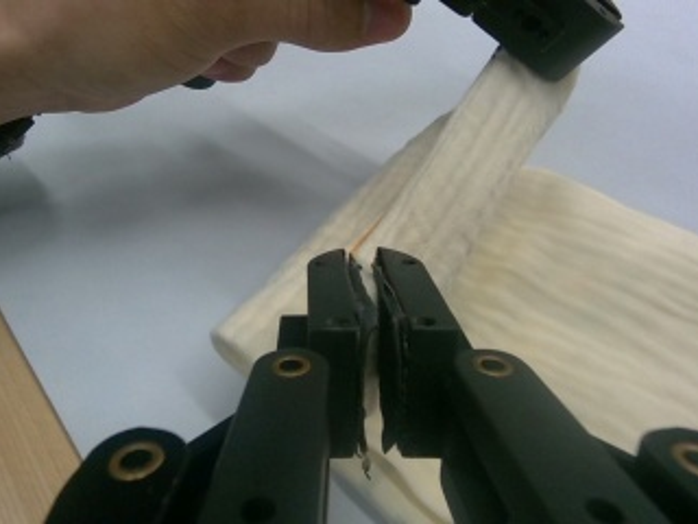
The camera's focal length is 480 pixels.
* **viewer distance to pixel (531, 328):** 7 inches
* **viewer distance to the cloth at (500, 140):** 5 inches
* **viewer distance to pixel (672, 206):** 8 inches
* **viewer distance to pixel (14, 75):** 6 inches
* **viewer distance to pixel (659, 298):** 7 inches
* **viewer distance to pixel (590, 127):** 10 inches
